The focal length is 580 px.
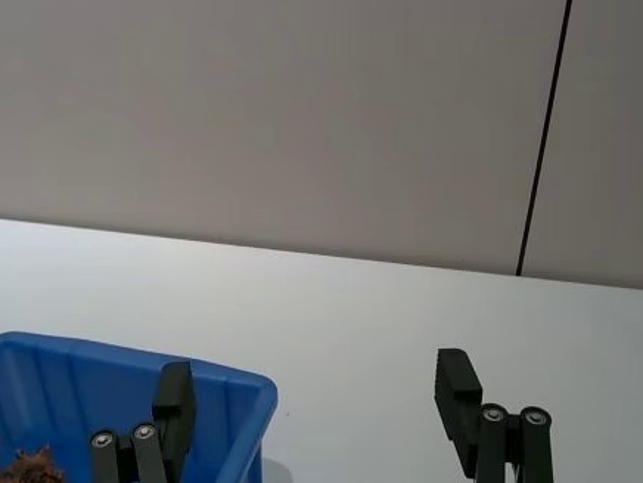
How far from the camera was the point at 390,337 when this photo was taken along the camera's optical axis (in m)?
0.47

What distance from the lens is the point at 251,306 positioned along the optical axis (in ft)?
1.63

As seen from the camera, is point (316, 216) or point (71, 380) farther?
point (316, 216)

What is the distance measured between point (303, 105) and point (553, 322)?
0.28 m

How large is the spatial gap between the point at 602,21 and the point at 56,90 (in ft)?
1.58

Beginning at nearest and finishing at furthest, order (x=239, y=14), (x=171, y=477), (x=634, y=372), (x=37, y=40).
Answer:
(x=171, y=477), (x=634, y=372), (x=239, y=14), (x=37, y=40)

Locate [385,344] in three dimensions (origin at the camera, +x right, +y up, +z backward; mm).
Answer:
(50, -80, -458)

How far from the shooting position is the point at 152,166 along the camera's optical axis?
0.57 metres

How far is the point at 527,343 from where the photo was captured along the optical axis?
46.1 cm

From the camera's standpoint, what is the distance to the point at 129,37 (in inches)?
20.17

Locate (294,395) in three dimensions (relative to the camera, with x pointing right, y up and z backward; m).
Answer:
(-0.019, -0.107, -0.408)

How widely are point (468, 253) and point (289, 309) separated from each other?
0.18 metres

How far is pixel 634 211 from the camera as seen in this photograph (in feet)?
1.66

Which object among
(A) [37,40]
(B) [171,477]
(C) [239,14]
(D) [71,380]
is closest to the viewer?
(B) [171,477]

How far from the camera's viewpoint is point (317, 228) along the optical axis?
1.879 ft

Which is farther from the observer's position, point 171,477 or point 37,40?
point 37,40

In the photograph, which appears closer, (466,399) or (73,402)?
(466,399)

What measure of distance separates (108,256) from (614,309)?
0.46 meters

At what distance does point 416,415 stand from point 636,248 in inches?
10.73

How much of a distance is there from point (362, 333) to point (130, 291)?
0.21 meters

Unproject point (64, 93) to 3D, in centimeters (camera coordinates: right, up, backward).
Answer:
(-25.0, 14.3, -54.8)

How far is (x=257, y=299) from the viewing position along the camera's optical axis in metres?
0.51

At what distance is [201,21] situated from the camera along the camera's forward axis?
496mm
